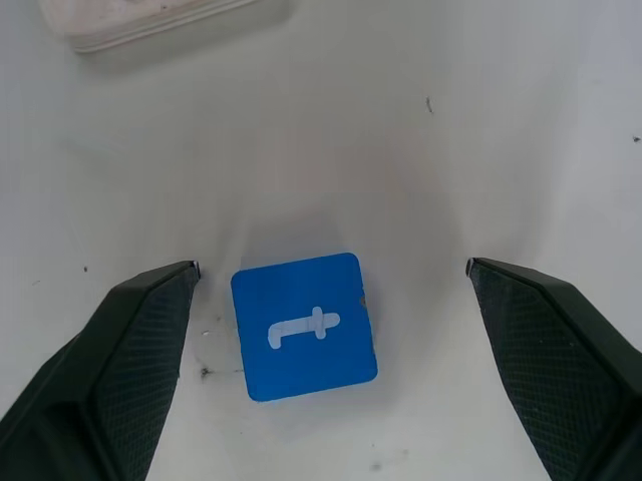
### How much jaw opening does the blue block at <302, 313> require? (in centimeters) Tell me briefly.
The blue block at <302, 313> is approximately 3.0 centimetres in width.

